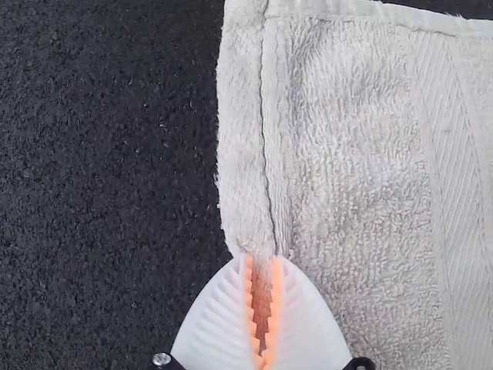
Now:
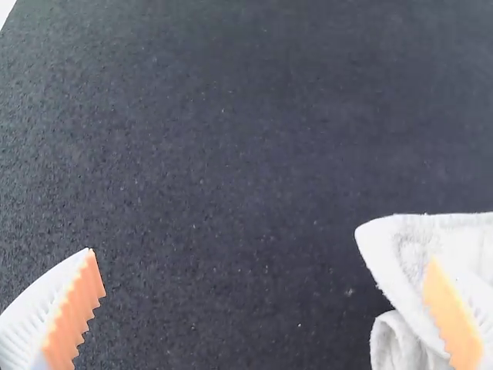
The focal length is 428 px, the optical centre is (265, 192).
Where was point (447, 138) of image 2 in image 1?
out of view
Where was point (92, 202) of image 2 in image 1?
out of view
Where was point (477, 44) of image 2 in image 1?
out of view
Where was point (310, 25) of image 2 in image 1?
out of view
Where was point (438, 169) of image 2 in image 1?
out of view
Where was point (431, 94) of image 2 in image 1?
out of view
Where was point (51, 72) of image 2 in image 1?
out of view
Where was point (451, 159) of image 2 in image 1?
out of view
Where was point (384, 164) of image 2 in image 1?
out of view
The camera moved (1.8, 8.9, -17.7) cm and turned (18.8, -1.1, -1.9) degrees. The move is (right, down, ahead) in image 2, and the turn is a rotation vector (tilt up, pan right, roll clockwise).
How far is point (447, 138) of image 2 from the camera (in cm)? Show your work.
In image 1: out of view, so can't triangulate
Depth by eye ≈ 30.6 cm
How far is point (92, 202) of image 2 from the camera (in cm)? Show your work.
In image 1: out of view, so can't triangulate
Depth by eye ≈ 24.4 cm
